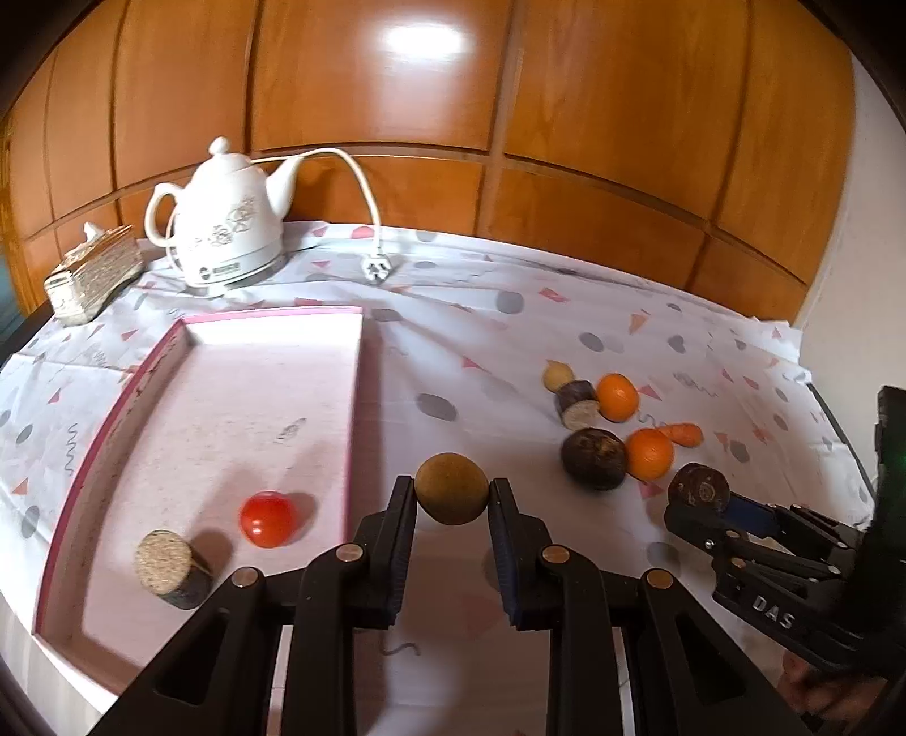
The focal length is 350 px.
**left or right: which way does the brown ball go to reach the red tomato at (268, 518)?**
left

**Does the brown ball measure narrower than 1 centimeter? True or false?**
false

